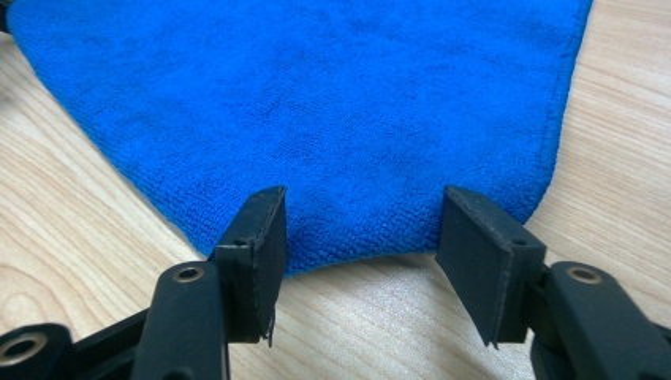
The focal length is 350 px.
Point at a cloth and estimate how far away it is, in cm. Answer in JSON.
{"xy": [315, 103], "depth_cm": 15.3}
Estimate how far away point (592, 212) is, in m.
0.12
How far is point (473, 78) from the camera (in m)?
0.15
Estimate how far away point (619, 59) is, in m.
0.15
